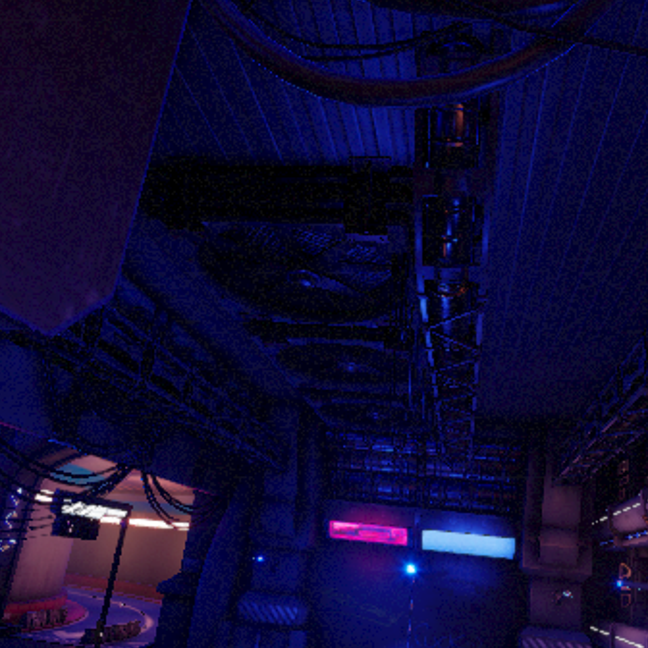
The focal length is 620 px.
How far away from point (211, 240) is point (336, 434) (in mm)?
18625

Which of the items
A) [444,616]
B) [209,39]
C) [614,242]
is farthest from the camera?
[444,616]

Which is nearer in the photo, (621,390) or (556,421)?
(621,390)

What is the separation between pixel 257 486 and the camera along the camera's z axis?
29.9 m

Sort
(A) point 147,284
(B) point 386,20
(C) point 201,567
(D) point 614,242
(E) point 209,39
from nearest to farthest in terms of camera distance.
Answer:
1. (B) point 386,20
2. (E) point 209,39
3. (D) point 614,242
4. (A) point 147,284
5. (C) point 201,567

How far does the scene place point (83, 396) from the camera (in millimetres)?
19049

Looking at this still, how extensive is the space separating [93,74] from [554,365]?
1712cm

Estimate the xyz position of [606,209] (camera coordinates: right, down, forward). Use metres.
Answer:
(5.44, -2.15, 11.58)

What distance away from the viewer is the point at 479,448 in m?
28.4

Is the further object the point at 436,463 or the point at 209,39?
the point at 436,463

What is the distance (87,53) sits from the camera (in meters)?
6.18

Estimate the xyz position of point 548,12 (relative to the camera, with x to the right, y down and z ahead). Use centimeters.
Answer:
(167, -228, 459)

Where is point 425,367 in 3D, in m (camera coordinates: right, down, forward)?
(3.04, 1.34, 17.96)

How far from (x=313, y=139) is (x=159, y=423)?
16.6 m

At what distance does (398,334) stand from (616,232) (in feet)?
20.7

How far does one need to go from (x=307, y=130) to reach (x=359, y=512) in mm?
23741

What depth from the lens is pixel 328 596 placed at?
30432 mm

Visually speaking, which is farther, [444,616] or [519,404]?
[444,616]

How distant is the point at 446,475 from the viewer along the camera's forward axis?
29.9m

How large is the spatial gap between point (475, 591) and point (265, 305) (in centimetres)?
2101

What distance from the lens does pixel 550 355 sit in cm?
1903

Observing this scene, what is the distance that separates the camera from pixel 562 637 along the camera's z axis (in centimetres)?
2479

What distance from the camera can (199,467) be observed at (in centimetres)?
2826
